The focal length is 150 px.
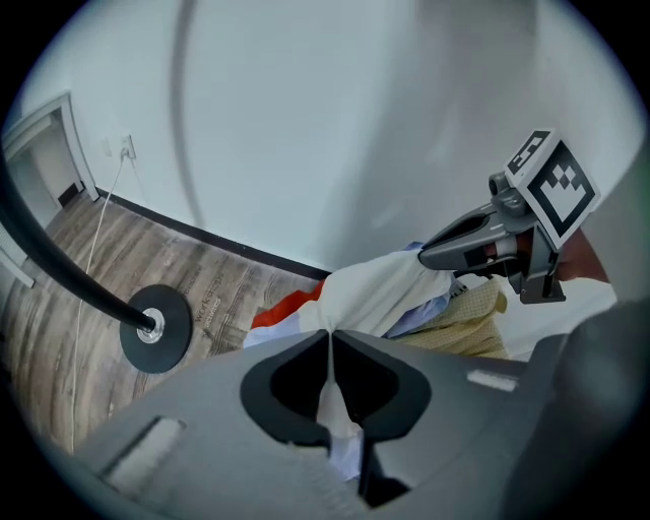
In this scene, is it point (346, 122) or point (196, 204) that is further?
point (196, 204)

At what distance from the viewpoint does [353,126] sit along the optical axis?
224mm

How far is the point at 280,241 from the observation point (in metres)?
0.473

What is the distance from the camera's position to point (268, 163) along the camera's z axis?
0.967 feet

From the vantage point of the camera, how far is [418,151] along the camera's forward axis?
23.3cm

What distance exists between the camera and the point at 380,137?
0.756ft

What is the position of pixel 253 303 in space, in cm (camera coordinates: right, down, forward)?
(-25.3, 16.3, 48.5)

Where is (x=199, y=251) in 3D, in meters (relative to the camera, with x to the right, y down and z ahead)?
(-0.508, -0.017, 0.510)

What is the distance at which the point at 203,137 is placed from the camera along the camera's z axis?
0.247 metres

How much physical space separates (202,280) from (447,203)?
774 mm

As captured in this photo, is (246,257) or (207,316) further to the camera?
(246,257)

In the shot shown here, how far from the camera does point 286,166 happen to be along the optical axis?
29.7 centimetres

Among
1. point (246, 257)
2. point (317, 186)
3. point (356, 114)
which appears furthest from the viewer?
point (246, 257)

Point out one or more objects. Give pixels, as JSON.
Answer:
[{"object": "cloth", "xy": [376, 288]}, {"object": "curved black pole", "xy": [61, 280]}]

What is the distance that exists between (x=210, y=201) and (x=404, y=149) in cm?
52.3

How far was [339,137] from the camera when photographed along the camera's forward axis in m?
0.243

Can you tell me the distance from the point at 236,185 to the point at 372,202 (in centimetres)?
34.3

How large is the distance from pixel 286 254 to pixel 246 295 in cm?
20.4
